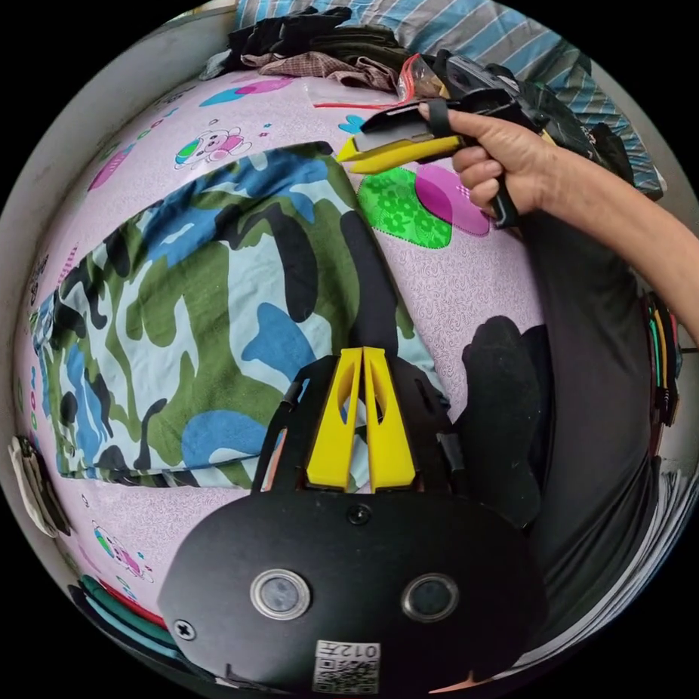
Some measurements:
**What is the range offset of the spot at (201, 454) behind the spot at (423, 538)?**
The difference in camera distance, the spot at (201, 454) minus the spot at (423, 538), is 0.101 metres.

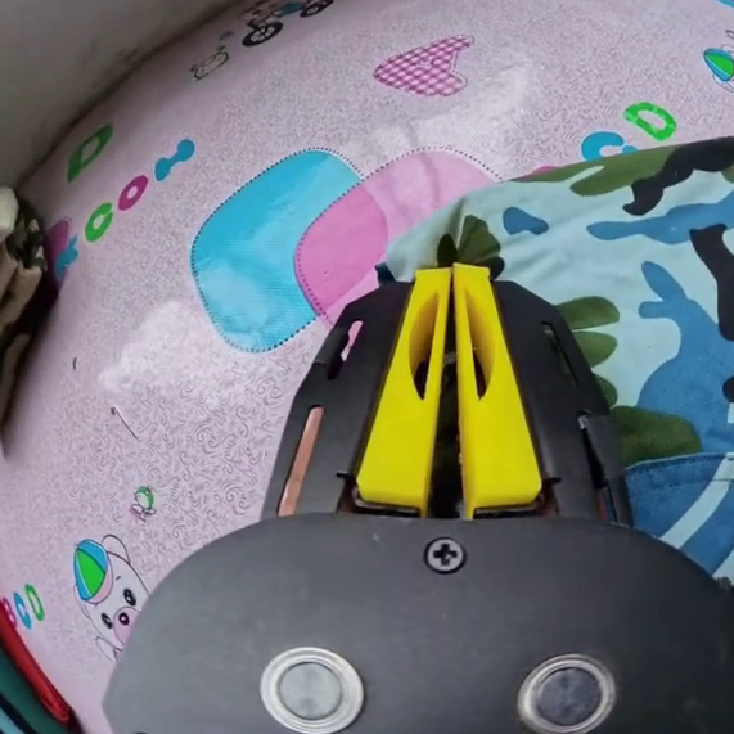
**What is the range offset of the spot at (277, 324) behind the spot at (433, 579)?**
The difference in camera distance, the spot at (277, 324) minus the spot at (433, 579), is 0.170 metres.

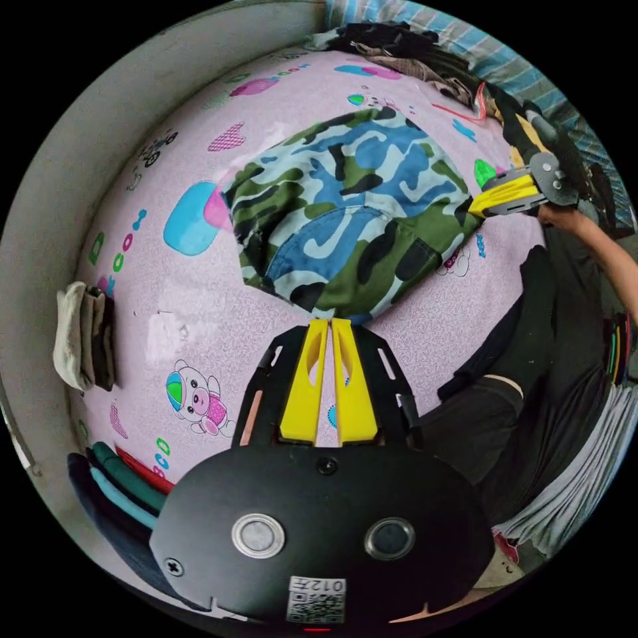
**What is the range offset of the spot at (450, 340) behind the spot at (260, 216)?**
The difference in camera distance, the spot at (450, 340) minus the spot at (260, 216), is 0.055 metres.

